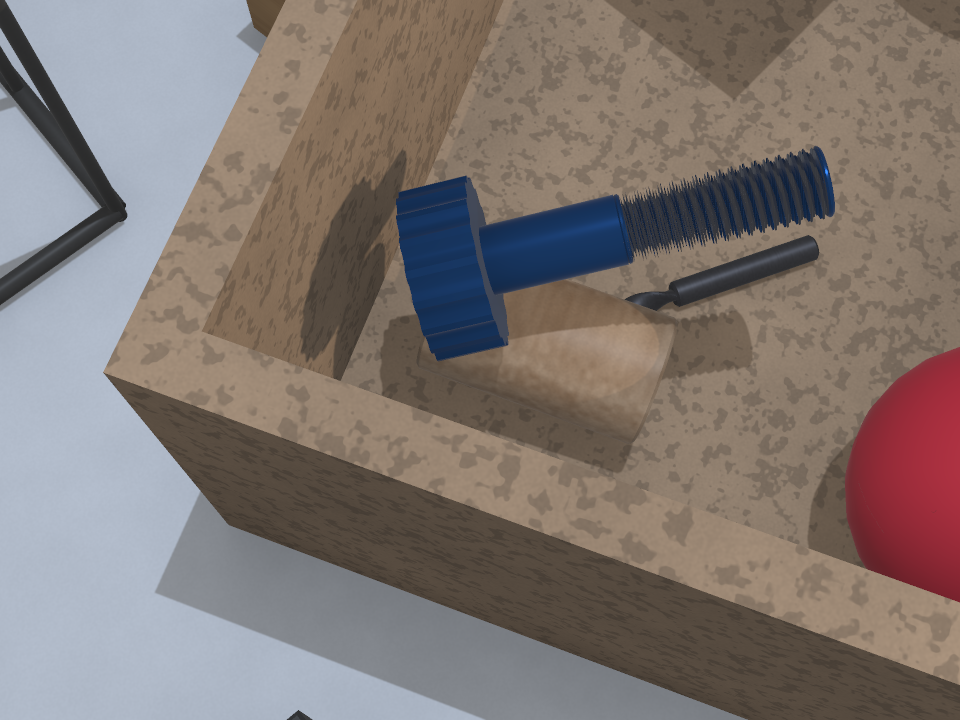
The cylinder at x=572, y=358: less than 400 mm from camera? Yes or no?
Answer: Yes
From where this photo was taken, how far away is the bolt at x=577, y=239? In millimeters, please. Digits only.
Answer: 287
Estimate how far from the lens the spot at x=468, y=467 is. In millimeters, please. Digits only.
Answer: 224
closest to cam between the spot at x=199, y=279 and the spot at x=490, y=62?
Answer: spot at x=199, y=279
